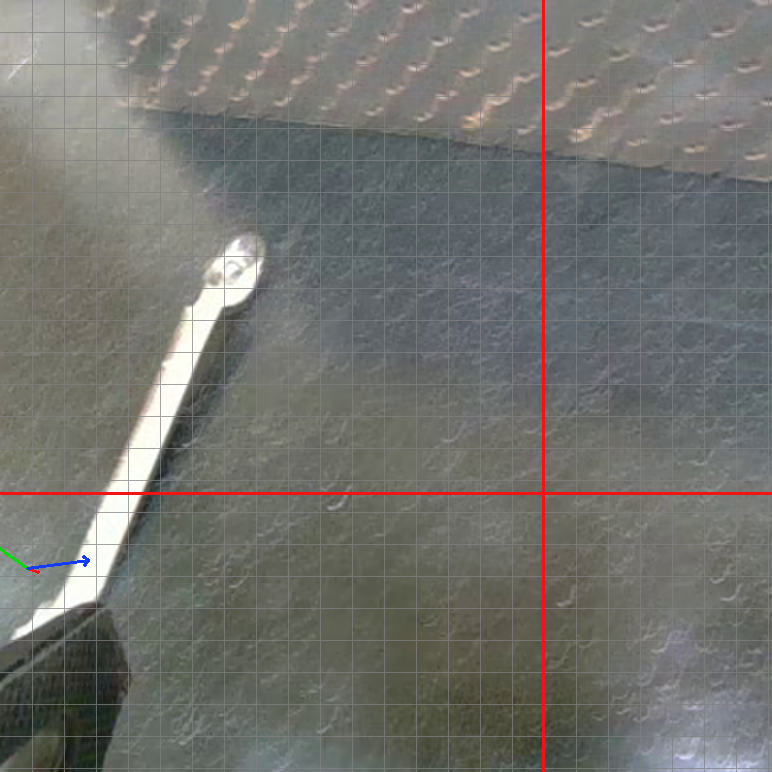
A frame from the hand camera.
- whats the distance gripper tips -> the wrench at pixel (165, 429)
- 222mm
